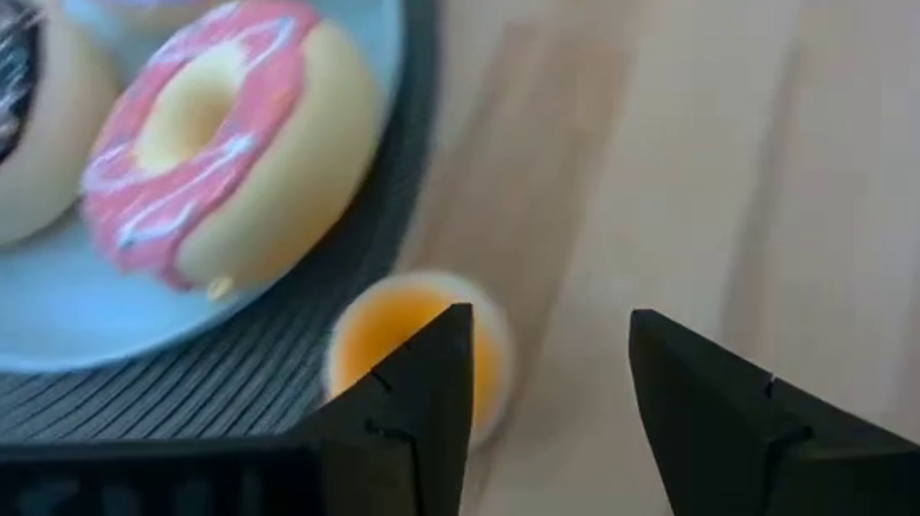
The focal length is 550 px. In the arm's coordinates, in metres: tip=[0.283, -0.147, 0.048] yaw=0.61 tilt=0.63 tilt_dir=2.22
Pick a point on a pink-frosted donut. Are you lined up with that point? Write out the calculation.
Pink-frosted donut: pixel (237, 145)
Spot straight below the gripper: (548, 354)
Gap right in the picture: about -0.080 m
Gap up in the picture: about 0.048 m
Picture right, in the arm's axes = (cos(yaw), sin(yaw)) = (cos(0.61), sin(0.61)) = (0.820, 0.573)
Picture up, in the arm's axes = (-sin(yaw), cos(yaw)) = (-0.573, 0.820)
Move = gap right * picture right + gap up * picture up = -0.080 * (0.820, 0.573) + 0.048 * (-0.573, 0.820) = (-0.093, -0.006) m
New position = tip + move = (0.283, -0.147) + (-0.093, -0.006) = (0.190, -0.153) m
Length of the move = sqrt((-0.093)^2 + (-0.006)^2) = 0.093 m
Lined up (within 0.02 m)? 0.093 >= 0.02, so no
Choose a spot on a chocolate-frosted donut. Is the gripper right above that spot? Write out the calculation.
Chocolate-frosted donut: pixel (2, 12)
Spot straight below the gripper: (548, 354)
Gap right in the picture: about -0.173 m
Gap up in the picture: about 0.104 m
Picture right, in the arm's axes = (cos(yaw), sin(yaw)) = (cos(0.61), sin(0.61)) = (0.820, 0.573)
Picture up, in the arm's axes = (-sin(yaw), cos(yaw)) = (-0.573, 0.820)
Move = gap right * picture right + gap up * picture up = -0.173 * (0.820, 0.573) + 0.104 * (-0.573, 0.820) = (-0.201, -0.014) m
New position = tip + move = (0.283, -0.147) + (-0.201, -0.014) = (0.082, -0.161) m
Length of the move = sqrt((-0.201)^2 + (-0.014)^2) = 0.201 m
Lined up (within 0.02 m)? 0.201 >= 0.02, so no
